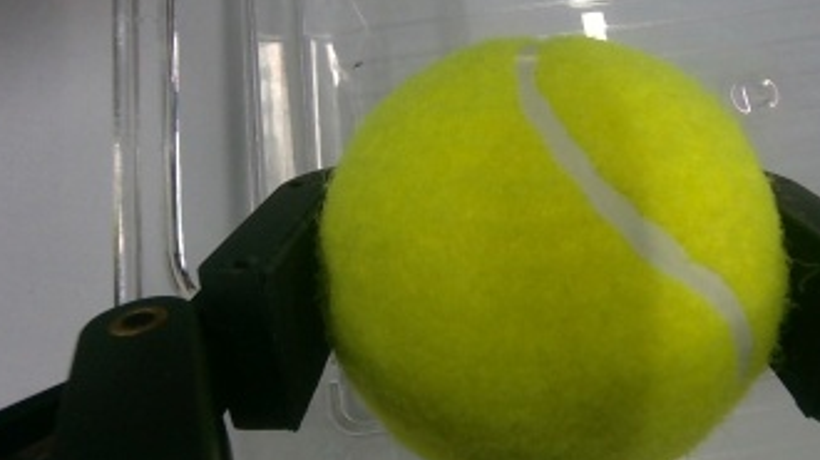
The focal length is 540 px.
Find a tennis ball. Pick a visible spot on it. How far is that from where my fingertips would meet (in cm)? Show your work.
Where the fingertips would meet: at (536, 245), depth: about 11.2 cm
Tennis ball: at (555, 257), depth: about 6.3 cm
Ahead = object depth - fingertip depth = 6.3 - 11.2 = -4.9 cm
Right of the fingertips: about -0.2 cm
Down from the fingertips: about -0.1 cm
Total distance = sqrt(ahead^2 + right^2 + down^2) = sqrt((-4.9)^2 + (-0.2)^2 + (-0.1)^2) = 4.9 cm
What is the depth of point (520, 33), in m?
0.163
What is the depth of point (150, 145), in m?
0.158
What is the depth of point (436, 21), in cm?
16.4
